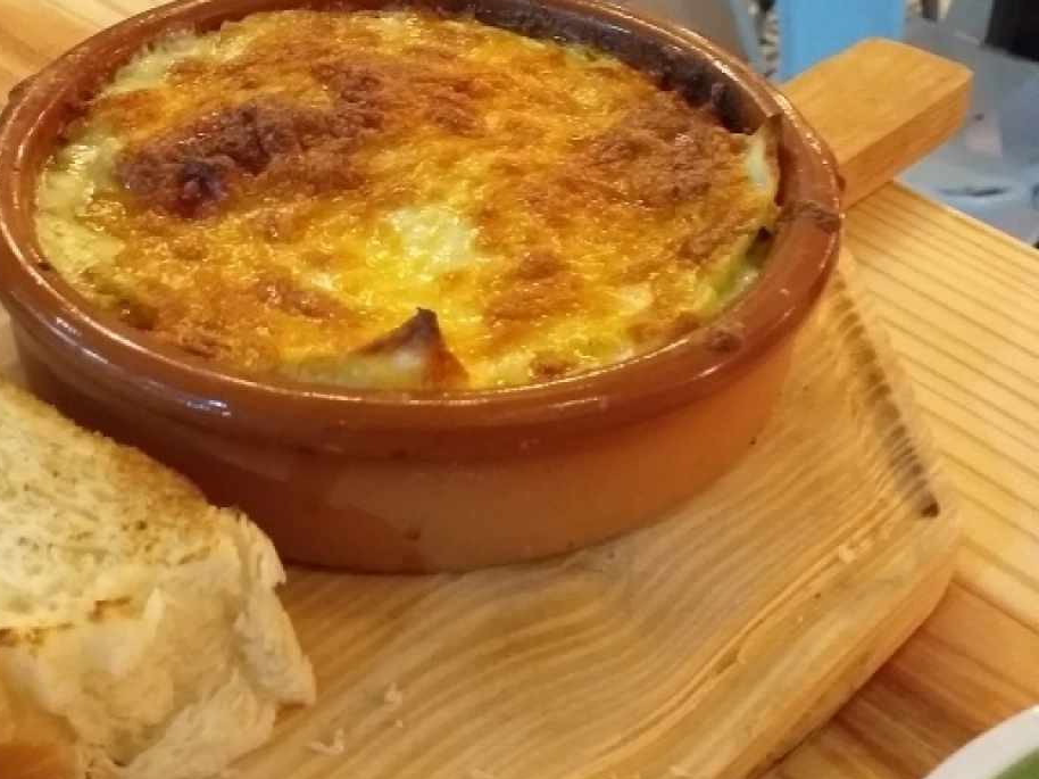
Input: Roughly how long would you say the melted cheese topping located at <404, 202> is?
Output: 14.1 cm
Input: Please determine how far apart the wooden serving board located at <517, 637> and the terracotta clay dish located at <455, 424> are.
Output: 4.2 cm
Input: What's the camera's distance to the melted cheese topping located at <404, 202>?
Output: 46.4 cm
